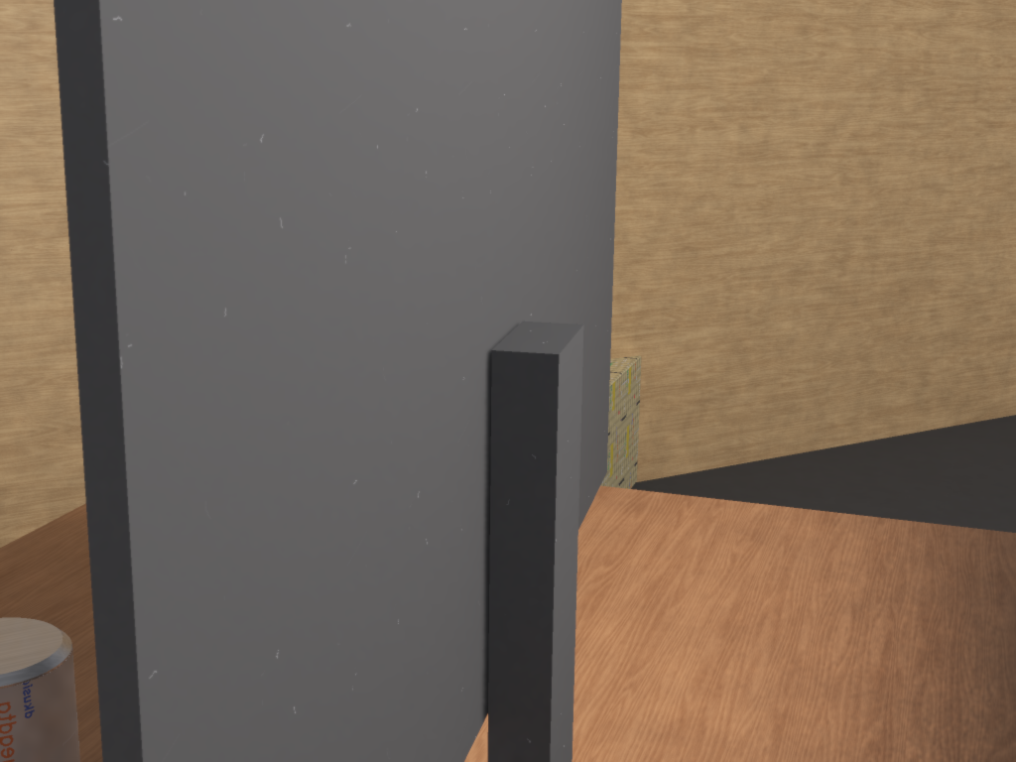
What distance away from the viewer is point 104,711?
250 mm

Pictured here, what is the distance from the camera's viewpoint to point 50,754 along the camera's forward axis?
0.64m

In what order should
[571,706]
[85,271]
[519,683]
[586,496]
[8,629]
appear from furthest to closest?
[586,496]
[8,629]
[571,706]
[519,683]
[85,271]

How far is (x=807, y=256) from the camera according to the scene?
3.99 meters

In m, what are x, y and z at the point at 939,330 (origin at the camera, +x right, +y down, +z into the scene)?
(1.351, -0.157, 4.328)

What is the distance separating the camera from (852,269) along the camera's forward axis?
4.09m

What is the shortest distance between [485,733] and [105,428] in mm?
598

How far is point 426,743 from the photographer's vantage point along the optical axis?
453 millimetres

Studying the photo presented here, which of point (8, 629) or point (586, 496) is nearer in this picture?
point (8, 629)

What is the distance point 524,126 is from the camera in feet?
1.78

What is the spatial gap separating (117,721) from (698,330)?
3651mm

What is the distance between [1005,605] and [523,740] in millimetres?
570

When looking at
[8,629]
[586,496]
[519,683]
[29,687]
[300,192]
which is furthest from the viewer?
[586,496]

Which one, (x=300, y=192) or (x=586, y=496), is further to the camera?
(x=586, y=496)

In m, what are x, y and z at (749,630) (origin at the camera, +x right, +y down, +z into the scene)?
(0.165, 0.170, 0.942)

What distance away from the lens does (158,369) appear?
0.25 meters

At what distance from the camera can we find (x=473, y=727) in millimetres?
523

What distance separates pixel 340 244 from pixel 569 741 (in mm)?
317

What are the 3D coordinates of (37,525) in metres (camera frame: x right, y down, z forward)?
(-1.033, 0.317, 3.032)

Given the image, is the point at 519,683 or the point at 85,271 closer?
the point at 85,271

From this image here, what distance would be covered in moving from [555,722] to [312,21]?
32.6 cm

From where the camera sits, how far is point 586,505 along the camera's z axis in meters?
0.78

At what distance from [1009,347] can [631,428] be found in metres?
1.54
